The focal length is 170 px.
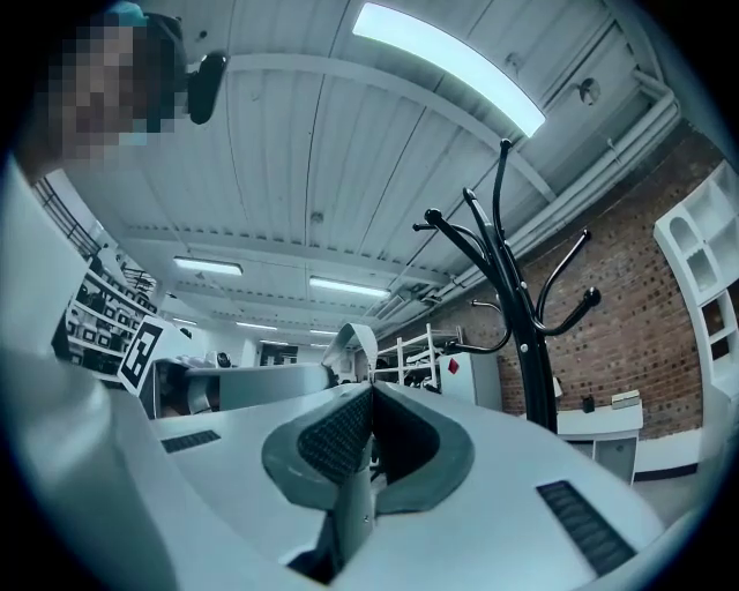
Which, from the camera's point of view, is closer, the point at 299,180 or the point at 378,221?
the point at 299,180

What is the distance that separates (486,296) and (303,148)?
2.748 m

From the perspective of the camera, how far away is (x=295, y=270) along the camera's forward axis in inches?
108.76

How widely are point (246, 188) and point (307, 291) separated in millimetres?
2336

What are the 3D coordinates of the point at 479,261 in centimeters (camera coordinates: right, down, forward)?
(15.1, -4.6, 22.1)

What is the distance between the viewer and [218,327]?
14.044 feet

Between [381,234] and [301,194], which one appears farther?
[381,234]

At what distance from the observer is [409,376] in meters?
3.044

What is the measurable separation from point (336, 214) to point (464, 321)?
2412 mm

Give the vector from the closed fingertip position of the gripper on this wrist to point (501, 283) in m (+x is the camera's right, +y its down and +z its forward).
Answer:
(0.203, -0.069, 0.122)

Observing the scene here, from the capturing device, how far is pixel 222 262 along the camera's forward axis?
6.397 ft

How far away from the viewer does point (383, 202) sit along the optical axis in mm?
1655

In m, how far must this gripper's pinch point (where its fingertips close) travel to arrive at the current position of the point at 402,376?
3.168

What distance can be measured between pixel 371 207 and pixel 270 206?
1099 mm

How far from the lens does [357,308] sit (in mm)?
4241

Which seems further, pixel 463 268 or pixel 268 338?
pixel 268 338

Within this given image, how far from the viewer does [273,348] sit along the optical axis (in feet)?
15.536

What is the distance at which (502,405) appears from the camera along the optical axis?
1.634 meters

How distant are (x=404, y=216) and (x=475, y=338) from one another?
197.6 cm

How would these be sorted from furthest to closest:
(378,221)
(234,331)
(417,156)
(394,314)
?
(234,331), (394,314), (378,221), (417,156)

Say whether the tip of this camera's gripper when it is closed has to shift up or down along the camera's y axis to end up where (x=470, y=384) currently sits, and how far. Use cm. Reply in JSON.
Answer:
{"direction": "down", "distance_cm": 92.5}

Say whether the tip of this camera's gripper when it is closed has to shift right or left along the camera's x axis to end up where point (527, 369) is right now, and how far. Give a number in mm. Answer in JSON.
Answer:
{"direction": "right", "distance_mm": 245}

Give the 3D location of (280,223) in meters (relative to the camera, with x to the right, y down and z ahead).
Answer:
(-1.104, -0.850, 1.863)

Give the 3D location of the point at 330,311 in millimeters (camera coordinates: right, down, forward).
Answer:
(-964, 393, 3985)

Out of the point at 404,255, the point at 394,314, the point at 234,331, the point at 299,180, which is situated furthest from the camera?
the point at 234,331

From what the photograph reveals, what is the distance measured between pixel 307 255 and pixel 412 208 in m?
1.429

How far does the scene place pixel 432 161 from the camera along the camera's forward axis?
1.225m
